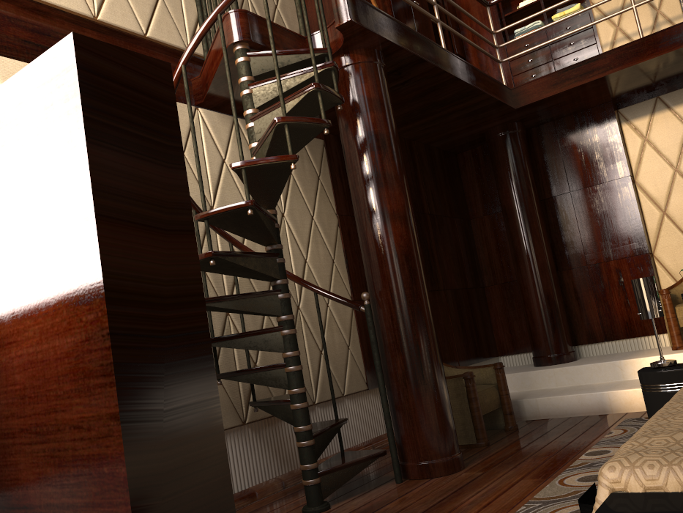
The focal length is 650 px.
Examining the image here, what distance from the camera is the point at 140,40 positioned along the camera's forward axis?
3466mm

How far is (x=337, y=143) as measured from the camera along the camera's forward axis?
4737 millimetres

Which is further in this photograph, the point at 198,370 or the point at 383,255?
the point at 383,255

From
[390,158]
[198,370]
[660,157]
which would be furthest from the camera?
[660,157]

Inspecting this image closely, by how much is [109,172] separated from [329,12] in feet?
11.3

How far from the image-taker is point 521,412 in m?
4.37

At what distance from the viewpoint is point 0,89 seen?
1767 millimetres

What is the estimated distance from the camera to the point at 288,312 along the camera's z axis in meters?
2.98

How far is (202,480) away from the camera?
1590mm

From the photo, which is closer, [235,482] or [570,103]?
[235,482]

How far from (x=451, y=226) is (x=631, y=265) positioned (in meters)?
1.41

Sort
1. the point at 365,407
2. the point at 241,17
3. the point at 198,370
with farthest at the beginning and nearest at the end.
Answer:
the point at 365,407 → the point at 241,17 → the point at 198,370

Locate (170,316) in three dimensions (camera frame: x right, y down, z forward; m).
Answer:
(-0.43, 0.15, 1.62)

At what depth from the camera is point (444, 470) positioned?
123 inches

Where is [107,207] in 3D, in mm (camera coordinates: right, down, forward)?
(-560, -118, 1540)

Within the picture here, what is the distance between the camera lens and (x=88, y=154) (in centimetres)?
153

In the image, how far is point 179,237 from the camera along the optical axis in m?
1.70

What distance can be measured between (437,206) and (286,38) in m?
2.31

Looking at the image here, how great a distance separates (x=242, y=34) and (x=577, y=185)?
3.24 metres

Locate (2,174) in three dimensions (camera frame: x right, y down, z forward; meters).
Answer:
(-0.93, -0.22, 1.75)

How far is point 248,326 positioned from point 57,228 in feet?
6.71

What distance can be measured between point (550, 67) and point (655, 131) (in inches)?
41.2

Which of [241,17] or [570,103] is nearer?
[241,17]
